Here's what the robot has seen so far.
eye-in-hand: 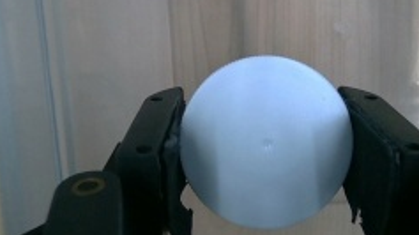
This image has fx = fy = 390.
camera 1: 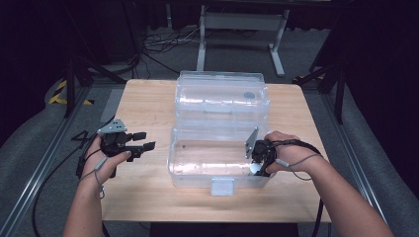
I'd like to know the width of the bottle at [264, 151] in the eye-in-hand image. Around 36mm.
